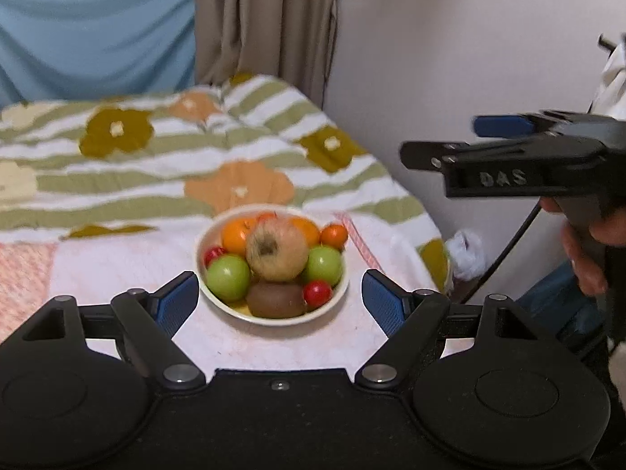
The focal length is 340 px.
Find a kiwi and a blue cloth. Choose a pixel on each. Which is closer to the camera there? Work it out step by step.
Kiwi: at (267, 299), depth: about 35.9 cm
Blue cloth: at (115, 31), depth: about 122.7 cm
Comparison: 35.9 < 122.7
Closer: kiwi
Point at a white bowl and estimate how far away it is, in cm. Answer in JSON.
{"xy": [210, 238], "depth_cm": 43.9}
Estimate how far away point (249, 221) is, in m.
0.430
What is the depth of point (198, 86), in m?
1.360
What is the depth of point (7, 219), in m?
0.659
